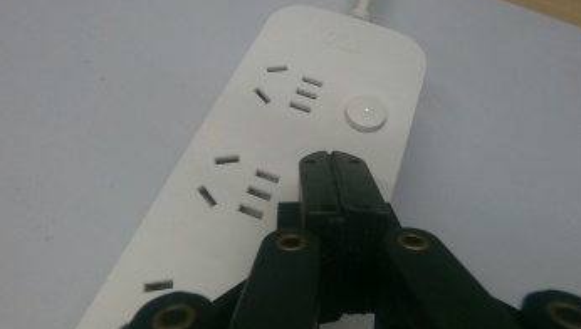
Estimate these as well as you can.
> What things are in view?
A power strip with a cord, and a black gripper.
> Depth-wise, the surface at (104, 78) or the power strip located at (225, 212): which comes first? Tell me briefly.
the power strip located at (225, 212)
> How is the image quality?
The photo is rather dim and a little soft and grainy.
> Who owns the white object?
Can't tell from the photo.
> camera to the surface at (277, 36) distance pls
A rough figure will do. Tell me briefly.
Approximately 144 mm.
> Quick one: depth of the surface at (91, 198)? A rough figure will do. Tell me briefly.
Around 140 mm.
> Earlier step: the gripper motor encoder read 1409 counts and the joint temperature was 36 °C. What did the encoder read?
The gripper motor encoder read 1409 counts.
